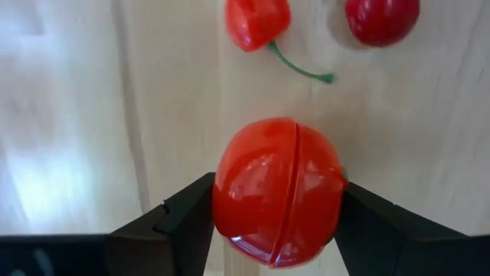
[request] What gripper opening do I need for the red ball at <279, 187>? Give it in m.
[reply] Something like 0.044 m.
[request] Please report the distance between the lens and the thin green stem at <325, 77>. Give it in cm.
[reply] Roughly 11.2 cm.
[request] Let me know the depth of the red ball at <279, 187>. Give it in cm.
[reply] I'd estimate 7.5 cm.
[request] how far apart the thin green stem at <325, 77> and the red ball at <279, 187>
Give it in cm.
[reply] The distance is about 6.2 cm.
